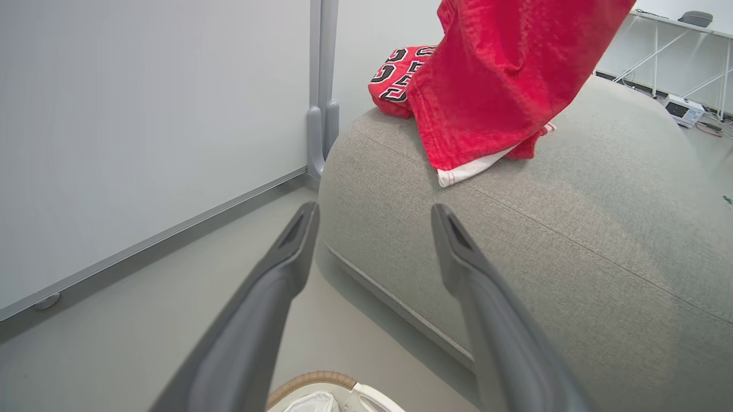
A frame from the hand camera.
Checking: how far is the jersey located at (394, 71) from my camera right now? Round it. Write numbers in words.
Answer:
forty centimetres
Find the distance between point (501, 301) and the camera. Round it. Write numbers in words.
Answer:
six centimetres
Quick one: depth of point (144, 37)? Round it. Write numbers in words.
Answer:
thirty-six centimetres
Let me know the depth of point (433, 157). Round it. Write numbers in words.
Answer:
thirty-three centimetres
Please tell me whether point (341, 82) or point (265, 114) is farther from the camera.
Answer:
point (341, 82)
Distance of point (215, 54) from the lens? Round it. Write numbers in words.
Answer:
forty-four centimetres
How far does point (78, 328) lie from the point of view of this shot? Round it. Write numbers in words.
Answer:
forty-two centimetres
